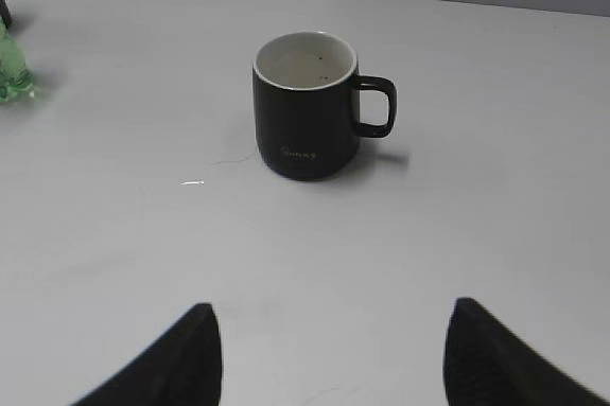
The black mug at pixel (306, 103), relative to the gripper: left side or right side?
Left, judging by the image.
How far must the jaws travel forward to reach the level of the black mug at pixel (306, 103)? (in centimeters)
Looks like 27.7 cm.
